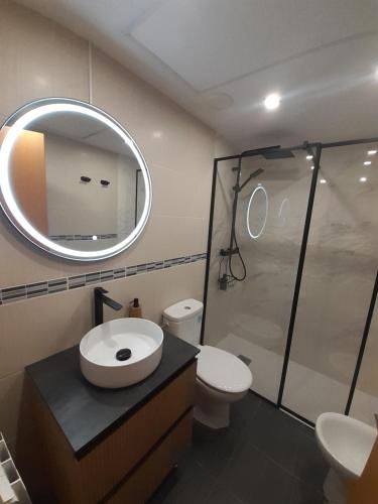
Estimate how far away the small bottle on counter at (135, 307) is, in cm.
127.3
